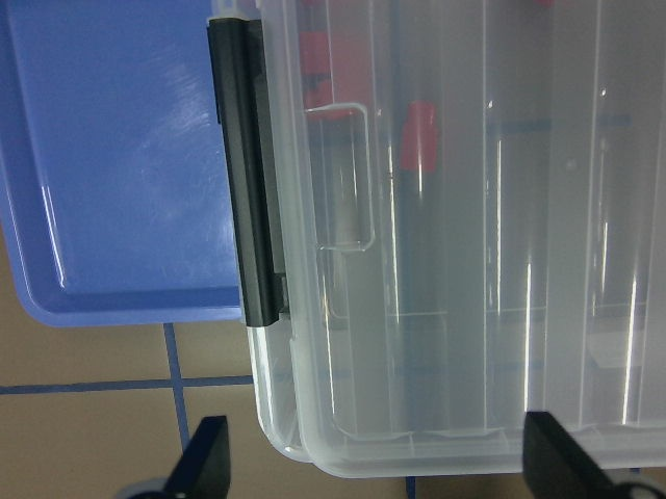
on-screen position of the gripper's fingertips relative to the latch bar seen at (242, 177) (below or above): Below.
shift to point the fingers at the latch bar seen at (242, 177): Left 7 cm, up 9 cm.
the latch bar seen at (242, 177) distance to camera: 27 cm.
